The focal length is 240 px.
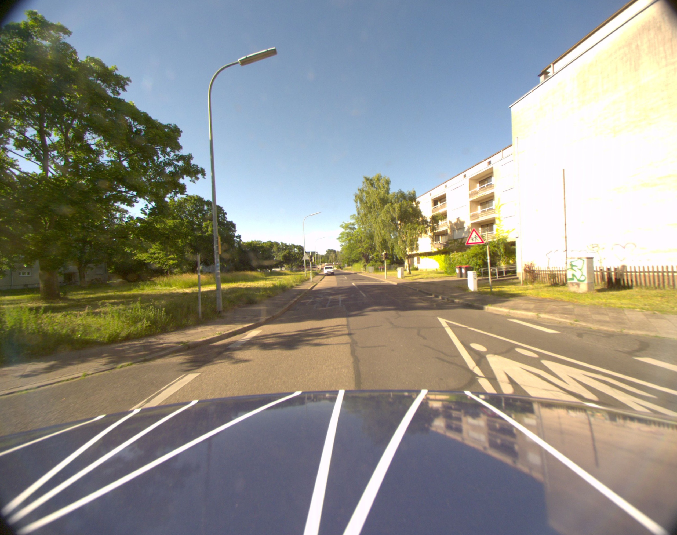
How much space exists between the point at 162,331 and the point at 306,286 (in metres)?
14.8

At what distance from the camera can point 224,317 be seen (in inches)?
329

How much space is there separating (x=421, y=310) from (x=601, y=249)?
11.1 m

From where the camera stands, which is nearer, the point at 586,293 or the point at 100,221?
the point at 586,293

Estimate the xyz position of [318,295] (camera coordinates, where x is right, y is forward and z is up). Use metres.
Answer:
(-1.23, 15.10, -1.76)

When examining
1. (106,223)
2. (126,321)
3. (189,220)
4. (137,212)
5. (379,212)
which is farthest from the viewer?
(189,220)

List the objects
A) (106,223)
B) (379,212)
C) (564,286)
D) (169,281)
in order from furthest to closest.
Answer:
(379,212) > (169,281) > (564,286) > (106,223)

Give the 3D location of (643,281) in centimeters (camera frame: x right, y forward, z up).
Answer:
(1358, 1063, -64)

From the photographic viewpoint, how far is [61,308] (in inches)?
429

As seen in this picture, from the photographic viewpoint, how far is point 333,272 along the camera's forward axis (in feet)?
148

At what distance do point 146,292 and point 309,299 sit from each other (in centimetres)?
1225

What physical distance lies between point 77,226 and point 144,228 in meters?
3.12

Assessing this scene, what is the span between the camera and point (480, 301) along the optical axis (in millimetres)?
10000

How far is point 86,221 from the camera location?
32.4 feet

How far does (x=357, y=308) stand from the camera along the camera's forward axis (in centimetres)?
954

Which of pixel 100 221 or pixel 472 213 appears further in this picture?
pixel 472 213

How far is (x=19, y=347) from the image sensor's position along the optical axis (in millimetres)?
4730

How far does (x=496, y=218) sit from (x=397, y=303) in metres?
22.6

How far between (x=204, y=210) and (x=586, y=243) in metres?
51.9

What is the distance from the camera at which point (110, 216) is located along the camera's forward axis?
1110 centimetres

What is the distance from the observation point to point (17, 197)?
34.4 ft

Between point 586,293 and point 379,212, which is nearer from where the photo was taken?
point 586,293

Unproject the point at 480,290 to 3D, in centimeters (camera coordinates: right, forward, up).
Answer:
(740, 1254, -119)
